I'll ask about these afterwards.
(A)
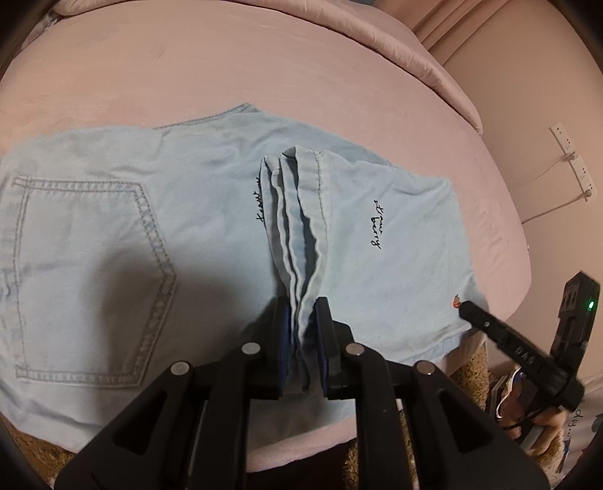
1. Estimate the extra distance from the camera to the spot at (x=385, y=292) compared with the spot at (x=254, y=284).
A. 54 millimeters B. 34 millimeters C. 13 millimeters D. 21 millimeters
B.
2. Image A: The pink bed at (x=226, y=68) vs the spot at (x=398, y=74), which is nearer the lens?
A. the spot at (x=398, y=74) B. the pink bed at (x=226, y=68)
B.
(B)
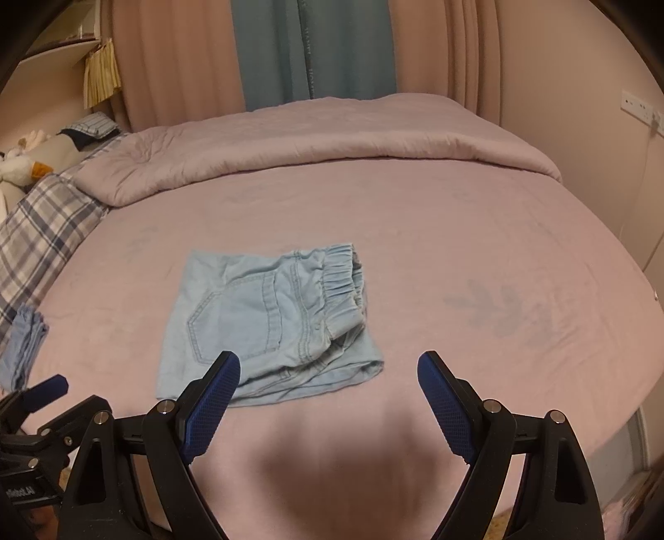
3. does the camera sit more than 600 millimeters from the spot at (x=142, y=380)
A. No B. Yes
A.
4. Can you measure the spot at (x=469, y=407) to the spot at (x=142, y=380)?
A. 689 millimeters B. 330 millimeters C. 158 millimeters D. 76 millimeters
B.
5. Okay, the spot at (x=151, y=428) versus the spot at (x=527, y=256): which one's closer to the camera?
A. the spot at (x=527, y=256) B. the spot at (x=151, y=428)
B.
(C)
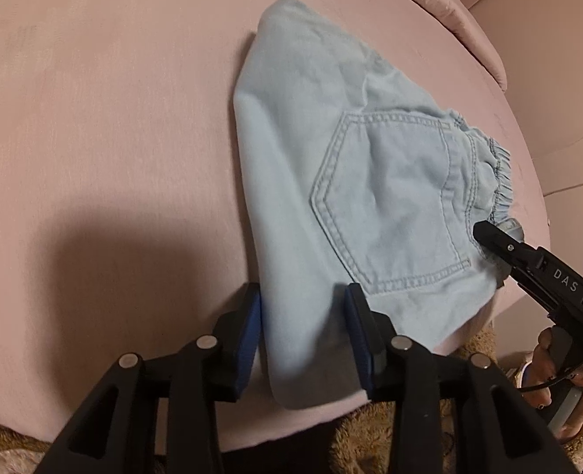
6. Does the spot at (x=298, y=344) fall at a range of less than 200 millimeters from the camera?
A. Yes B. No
A.
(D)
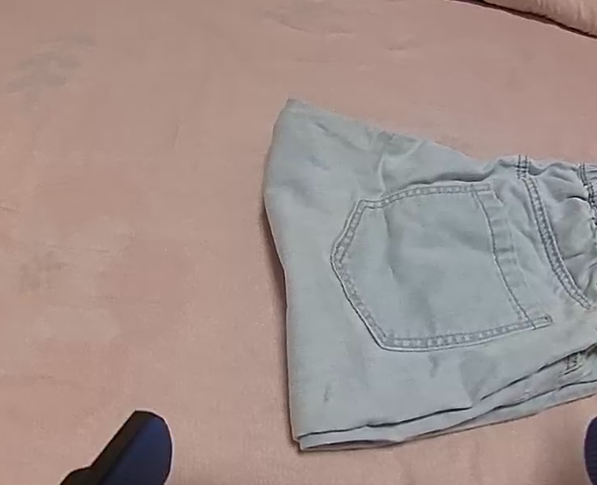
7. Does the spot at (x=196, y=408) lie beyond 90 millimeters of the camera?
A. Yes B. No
A.
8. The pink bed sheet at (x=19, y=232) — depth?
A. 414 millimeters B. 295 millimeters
B.
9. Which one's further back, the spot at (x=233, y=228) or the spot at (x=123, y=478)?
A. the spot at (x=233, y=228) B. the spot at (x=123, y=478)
A.
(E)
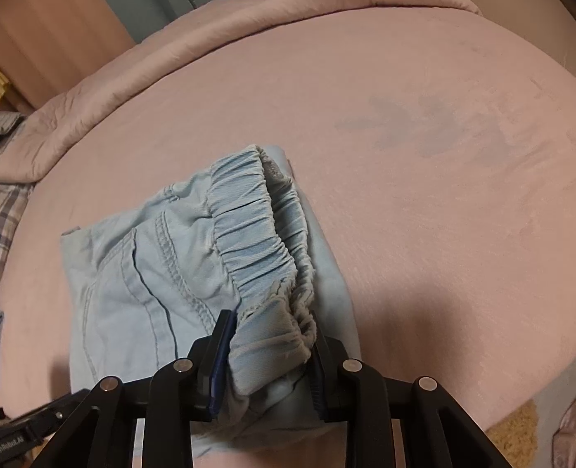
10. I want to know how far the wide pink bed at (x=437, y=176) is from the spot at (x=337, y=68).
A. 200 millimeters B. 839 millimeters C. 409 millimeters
A.
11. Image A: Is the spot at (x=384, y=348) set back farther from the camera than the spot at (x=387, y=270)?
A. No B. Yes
A.
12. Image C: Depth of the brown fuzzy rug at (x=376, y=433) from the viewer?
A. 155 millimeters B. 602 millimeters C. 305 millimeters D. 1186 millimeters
A.
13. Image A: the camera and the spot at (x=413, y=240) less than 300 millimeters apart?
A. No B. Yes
B.
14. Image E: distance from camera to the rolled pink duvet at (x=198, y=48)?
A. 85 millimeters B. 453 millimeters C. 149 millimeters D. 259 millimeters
B.
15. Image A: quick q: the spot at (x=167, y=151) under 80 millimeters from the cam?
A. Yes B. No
B.
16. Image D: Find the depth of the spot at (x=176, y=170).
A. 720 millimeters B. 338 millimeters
B.
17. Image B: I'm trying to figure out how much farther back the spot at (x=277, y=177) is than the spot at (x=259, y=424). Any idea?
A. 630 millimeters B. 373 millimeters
B.
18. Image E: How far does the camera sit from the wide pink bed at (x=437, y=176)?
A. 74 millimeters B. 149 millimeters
B.
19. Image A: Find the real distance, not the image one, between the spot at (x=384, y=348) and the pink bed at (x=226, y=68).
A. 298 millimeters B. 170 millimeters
A.
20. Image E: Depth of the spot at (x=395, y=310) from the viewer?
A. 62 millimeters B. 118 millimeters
B.
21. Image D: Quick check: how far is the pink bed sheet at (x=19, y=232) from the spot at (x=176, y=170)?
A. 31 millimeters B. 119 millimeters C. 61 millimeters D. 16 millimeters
B.
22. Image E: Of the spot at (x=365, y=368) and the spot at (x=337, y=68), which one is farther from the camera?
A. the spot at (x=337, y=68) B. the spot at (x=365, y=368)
A.
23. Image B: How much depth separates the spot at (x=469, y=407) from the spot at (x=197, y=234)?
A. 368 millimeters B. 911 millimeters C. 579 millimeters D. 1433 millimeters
A.
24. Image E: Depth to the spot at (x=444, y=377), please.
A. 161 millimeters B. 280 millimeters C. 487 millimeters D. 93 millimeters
D.
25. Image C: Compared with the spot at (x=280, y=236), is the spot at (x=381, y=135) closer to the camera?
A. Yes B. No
B.
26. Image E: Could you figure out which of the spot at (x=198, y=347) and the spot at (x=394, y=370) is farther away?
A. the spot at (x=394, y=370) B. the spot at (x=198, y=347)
A.
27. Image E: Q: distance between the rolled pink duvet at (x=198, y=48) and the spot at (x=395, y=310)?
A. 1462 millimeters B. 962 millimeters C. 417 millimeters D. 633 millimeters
D.
